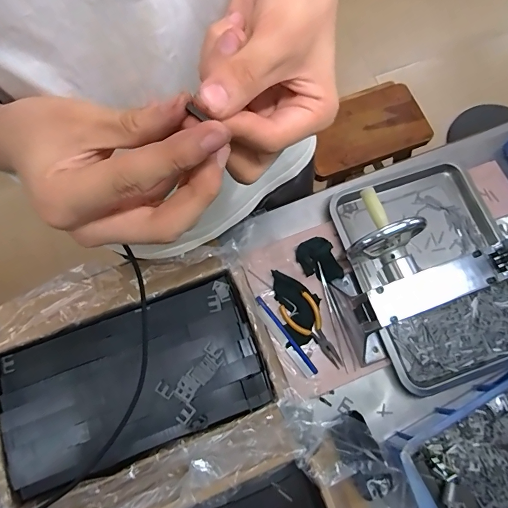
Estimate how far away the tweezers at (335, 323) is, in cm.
59.3
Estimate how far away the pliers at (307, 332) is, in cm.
57.8
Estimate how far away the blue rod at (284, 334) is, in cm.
57.4
